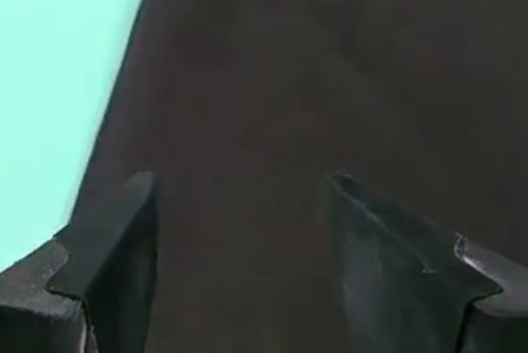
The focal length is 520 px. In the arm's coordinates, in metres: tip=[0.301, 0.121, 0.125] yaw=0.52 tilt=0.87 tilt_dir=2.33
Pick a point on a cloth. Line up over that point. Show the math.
Cloth: at (396, 56)
Where the gripper would land: (298, 290)
Error right in the picture ≈ 0.058 m
Error up in the picture ≈ 0.102 m
Picture right, in the arm's axes = (cos(yaw), sin(yaw)) = (cos(0.52), sin(0.52)) = (0.868, 0.497)
Picture up, in the arm's axes = (-sin(yaw), cos(yaw)) = (-0.497, 0.868)
Move = error right × picture right + error up × picture up = 0.058 × (0.868, 0.497) + 0.102 × (-0.497, 0.868) = (0.000, 0.117) m
Target = tip + move = (0.301, 0.121) + (0.000, 0.117) = (0.301, 0.238) m
Length of the move = √(0.000² + 0.117²) = 0.117 m
Already lined up (within 0.02 m)? 0.117 ≥ 0.02, so no
